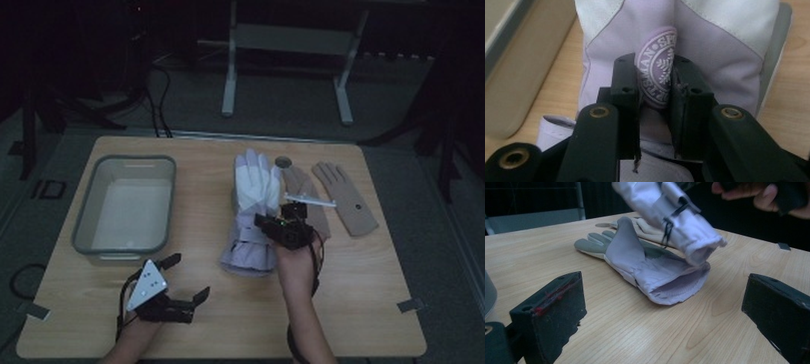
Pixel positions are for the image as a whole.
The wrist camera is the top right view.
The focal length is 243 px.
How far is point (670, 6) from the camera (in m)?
0.088
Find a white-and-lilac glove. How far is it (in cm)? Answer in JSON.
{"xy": [681, 3], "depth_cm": 9.4}
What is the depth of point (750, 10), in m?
0.098
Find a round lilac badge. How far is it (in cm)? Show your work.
Position in the image: (659, 69)
Edges: (636, 64), (671, 68)
Span in the image = √((671 − 636)² + (68 − 64)²) = 35 px
Actual span ≈ 1.3 cm
Distance = focal length × actual span / span in the image = 243 × 1.3 / 35 = 9.0 cm
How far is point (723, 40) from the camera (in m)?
0.102
